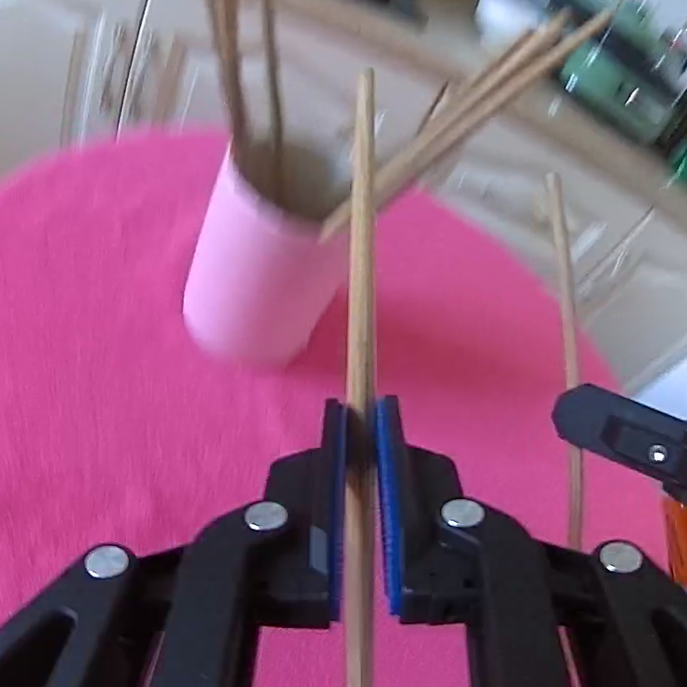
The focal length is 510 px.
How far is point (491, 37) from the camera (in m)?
0.756
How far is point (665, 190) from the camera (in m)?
0.706
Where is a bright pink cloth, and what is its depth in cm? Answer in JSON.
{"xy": [37, 410], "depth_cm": 20.9}
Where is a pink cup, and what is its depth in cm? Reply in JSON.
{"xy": [259, 286], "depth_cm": 25.2}
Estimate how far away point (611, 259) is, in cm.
81.7
